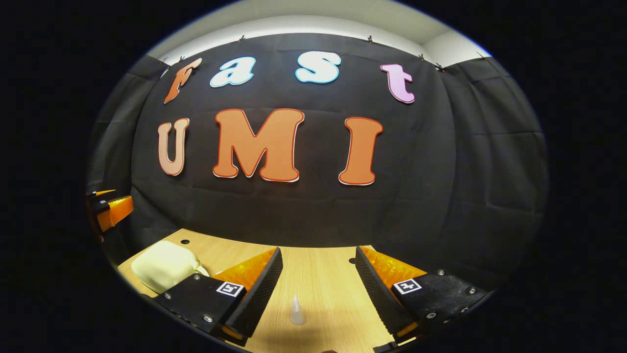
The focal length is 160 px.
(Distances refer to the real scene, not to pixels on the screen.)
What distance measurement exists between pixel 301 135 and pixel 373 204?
445 millimetres

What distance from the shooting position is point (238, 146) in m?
0.536

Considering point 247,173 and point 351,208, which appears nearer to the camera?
point 247,173

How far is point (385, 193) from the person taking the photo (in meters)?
0.645

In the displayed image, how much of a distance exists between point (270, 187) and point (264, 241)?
1.027 feet

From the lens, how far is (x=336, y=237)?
0.680 m

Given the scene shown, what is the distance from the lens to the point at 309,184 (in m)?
0.604

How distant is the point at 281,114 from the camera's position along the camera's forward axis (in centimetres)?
52.4

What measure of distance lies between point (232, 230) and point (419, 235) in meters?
0.904

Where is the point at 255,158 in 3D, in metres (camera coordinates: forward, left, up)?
(0.554, 0.218, 0.094)

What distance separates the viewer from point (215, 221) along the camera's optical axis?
618 mm

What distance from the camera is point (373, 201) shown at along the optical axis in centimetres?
65.0

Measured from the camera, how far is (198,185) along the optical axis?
1.848 feet

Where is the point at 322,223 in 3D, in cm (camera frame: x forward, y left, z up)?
(65.4, -3.9, -21.1)

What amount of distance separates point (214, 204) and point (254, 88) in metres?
0.591

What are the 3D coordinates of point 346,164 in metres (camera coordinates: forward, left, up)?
(0.598, -0.128, 0.071)

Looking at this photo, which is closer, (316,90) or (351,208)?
(316,90)

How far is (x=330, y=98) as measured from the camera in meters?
0.528

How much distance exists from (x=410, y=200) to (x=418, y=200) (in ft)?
0.133

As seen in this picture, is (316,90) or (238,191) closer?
(316,90)

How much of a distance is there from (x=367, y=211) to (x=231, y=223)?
0.619 meters
